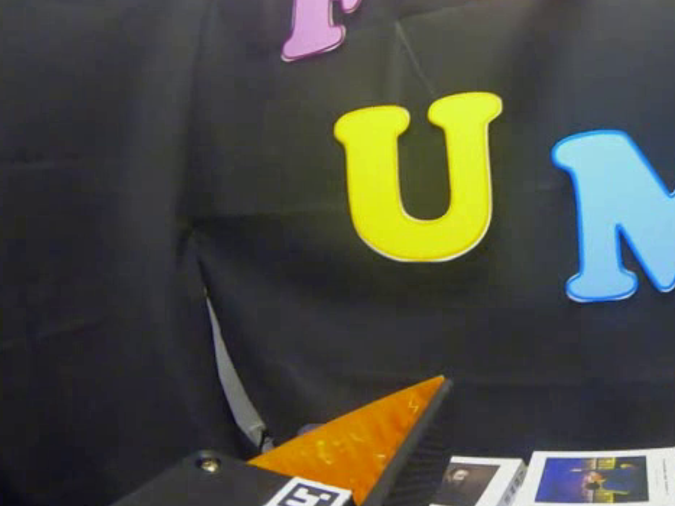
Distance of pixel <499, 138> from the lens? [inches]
27.7 inches.
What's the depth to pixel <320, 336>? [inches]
39.7 inches.
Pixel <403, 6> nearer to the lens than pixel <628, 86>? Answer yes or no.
No.
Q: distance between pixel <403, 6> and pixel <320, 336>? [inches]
30.0 inches.
